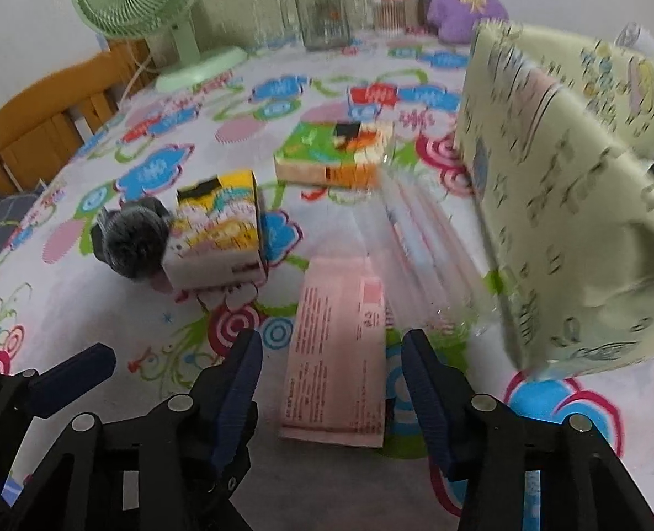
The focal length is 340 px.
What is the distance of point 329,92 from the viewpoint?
329 mm

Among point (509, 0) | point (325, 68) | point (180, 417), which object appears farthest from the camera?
point (509, 0)

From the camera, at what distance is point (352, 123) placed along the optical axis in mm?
231

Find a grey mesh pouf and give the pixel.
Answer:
(132, 235)

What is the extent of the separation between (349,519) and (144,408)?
0.106 m

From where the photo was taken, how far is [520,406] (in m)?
0.113

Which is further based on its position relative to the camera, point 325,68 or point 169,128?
point 325,68

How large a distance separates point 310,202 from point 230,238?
6.5 cm

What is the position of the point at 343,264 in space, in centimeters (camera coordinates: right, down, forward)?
(0.8, 0.0, 17.1)

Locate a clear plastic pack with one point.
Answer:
(416, 243)

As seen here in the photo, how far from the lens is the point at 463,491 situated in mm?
98

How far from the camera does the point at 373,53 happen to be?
1.344ft

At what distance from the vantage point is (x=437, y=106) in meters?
0.276

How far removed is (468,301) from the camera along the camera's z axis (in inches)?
5.59

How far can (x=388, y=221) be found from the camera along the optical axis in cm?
18.8

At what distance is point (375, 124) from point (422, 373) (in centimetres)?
18.9

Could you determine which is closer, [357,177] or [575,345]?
[575,345]

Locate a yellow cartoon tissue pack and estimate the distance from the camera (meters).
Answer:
[218,230], 0.170 meters

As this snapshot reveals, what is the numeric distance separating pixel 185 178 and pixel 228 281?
13.8cm

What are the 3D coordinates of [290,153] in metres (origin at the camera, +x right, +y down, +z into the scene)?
(-0.024, -0.073, 0.212)

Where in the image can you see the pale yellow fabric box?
(599, 216)

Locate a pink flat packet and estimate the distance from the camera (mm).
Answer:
(339, 359), 133 mm
